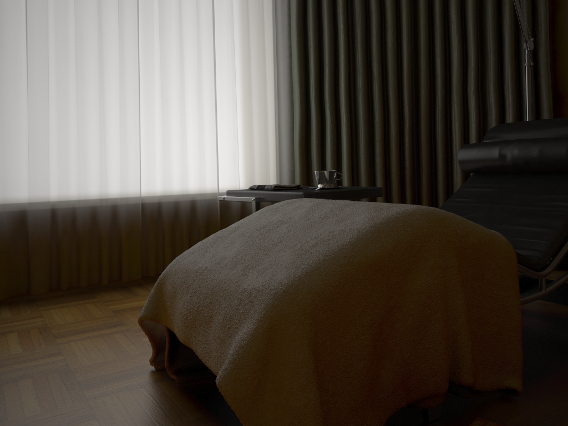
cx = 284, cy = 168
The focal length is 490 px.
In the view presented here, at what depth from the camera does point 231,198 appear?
2194 mm

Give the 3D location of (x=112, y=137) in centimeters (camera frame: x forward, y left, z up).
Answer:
(260, 91, 16)

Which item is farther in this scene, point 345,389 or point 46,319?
point 46,319

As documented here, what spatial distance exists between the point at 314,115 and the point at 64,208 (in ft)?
5.00

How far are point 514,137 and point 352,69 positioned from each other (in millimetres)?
1228

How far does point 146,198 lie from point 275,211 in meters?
1.40

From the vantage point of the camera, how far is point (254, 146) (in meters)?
3.05

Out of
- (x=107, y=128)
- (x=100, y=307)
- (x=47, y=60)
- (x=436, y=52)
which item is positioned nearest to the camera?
(x=100, y=307)

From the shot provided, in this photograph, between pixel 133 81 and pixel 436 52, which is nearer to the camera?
pixel 133 81

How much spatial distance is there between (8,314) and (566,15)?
3.37 m

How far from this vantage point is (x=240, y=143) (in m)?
3.01

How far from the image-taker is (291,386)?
0.93 m

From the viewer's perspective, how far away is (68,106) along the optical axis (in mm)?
2467

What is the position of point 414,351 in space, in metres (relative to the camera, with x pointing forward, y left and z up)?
(1.13, -0.30, -0.42)

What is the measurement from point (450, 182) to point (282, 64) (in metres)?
1.30

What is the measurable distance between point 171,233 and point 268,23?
4.77 ft

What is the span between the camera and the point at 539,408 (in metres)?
1.22

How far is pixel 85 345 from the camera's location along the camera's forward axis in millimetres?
1745

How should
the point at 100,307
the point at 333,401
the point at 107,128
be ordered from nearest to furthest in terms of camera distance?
the point at 333,401 < the point at 100,307 < the point at 107,128

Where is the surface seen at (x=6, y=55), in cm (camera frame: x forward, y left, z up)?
(232, 131, 54)

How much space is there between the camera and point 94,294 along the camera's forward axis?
2.47 meters

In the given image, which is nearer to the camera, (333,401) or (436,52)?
(333,401)

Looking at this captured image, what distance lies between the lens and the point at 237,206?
9.66 feet
